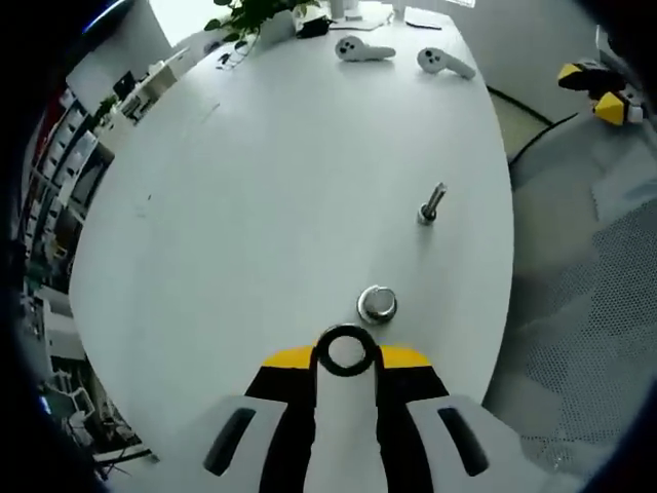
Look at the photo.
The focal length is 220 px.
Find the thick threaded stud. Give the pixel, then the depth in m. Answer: (428, 213), 0.21 meters
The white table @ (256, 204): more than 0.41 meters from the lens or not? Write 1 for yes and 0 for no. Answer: 0
